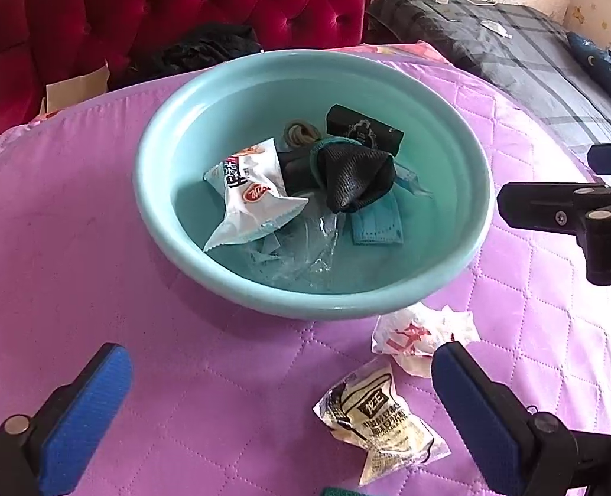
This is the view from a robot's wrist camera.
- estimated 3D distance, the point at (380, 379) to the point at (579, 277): 25.5 cm
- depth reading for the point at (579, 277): 30.7 cm
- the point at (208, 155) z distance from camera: 31.9 cm
